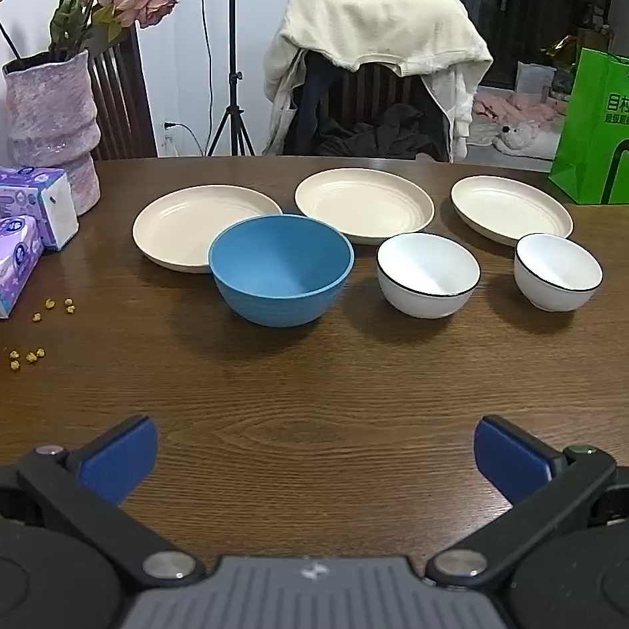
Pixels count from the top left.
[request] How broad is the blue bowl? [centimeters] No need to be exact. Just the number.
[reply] 15
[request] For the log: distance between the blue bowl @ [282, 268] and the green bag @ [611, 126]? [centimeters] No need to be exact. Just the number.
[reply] 64
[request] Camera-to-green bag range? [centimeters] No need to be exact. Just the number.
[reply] 73
